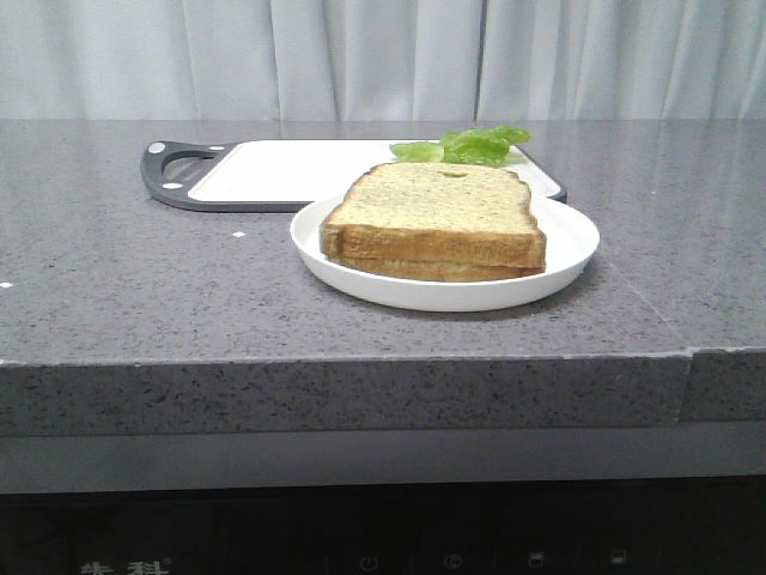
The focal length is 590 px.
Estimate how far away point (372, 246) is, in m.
0.304
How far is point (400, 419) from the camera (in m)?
0.274
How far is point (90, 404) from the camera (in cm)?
26.7
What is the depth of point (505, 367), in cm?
26.4
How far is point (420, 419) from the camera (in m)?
0.275
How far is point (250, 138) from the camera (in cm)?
85.0
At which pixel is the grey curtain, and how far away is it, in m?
(61, 60), 0.816 m
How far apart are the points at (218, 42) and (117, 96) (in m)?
0.169
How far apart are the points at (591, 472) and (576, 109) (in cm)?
66.7
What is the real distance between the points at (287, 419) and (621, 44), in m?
0.812
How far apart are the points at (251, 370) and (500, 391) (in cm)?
11.3
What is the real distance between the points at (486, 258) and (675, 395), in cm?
10.8
